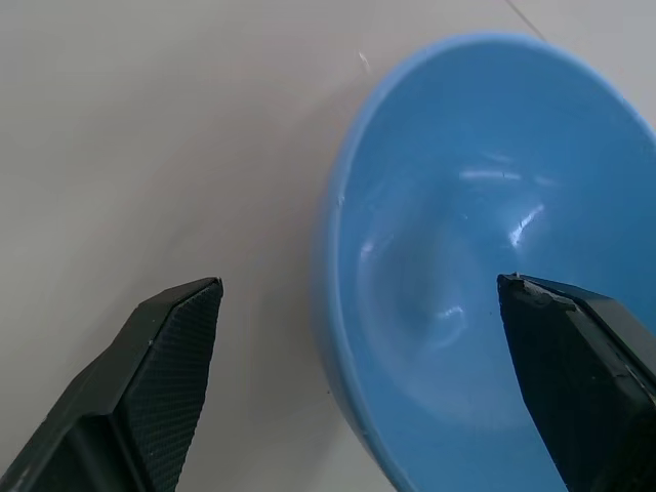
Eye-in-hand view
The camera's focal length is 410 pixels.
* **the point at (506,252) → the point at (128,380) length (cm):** 15
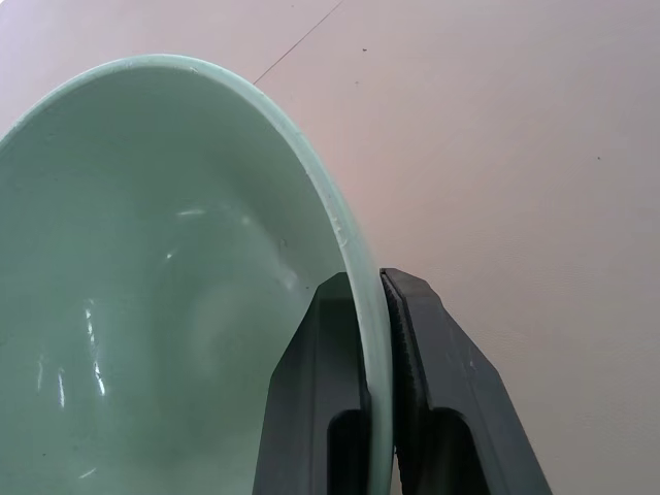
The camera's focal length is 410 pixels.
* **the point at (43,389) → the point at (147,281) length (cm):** 5
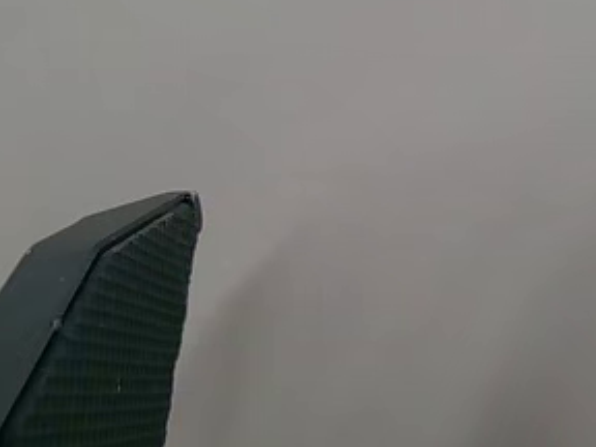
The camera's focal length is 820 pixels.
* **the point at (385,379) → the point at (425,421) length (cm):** 1
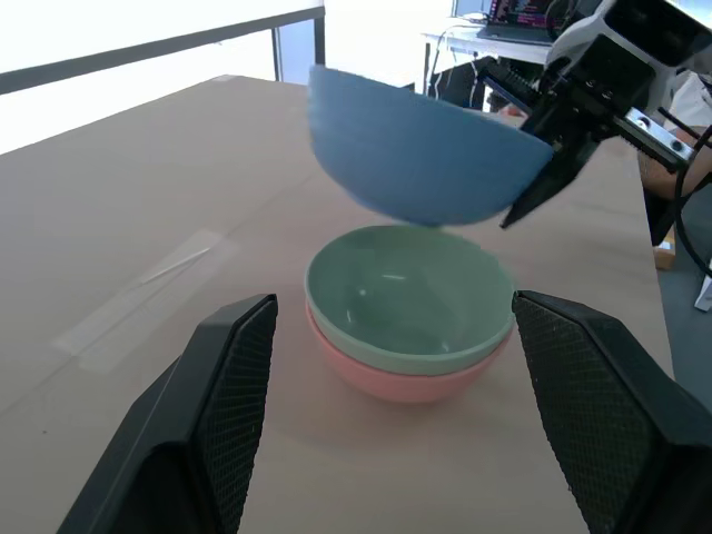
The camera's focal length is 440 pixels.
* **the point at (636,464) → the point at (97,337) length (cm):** 35
